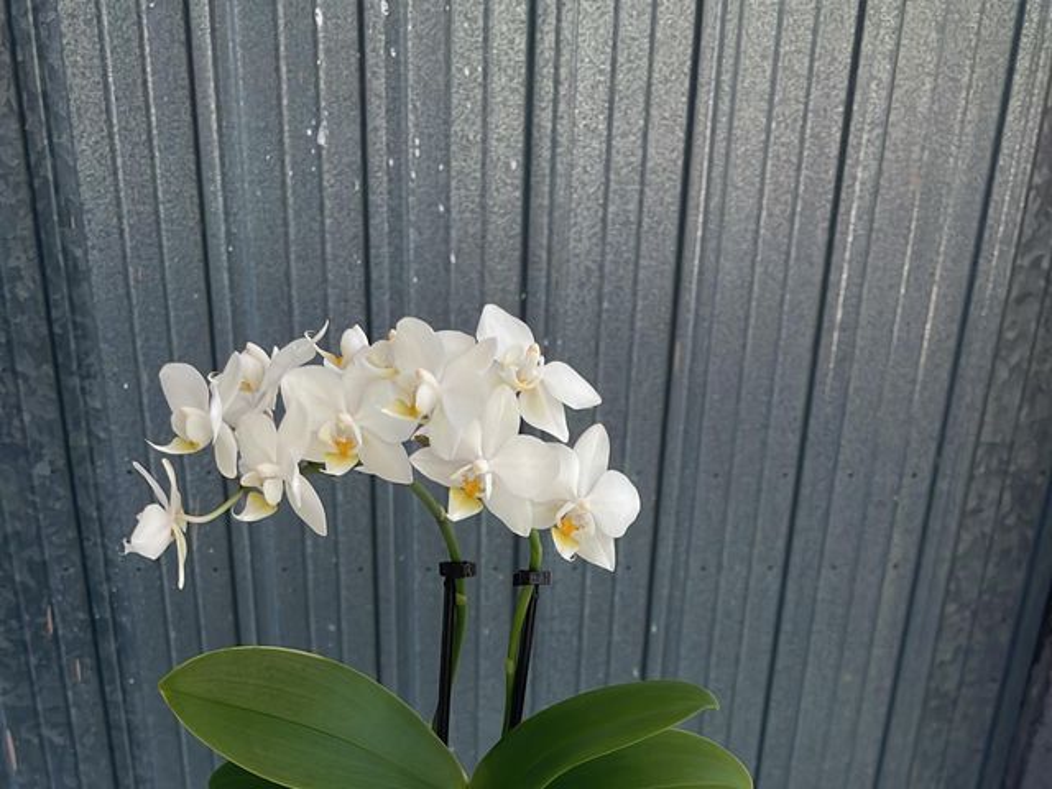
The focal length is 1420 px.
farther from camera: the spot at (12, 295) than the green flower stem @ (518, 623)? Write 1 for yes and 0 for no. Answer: 1
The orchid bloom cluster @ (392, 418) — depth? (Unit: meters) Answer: approximately 0.492 meters
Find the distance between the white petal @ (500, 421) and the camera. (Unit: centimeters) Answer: approximately 49.1 centimeters
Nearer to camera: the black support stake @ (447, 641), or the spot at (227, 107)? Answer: the black support stake @ (447, 641)
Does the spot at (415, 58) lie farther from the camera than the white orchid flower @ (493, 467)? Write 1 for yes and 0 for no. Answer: 1
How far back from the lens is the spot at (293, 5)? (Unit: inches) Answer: approximately 27.4 inches
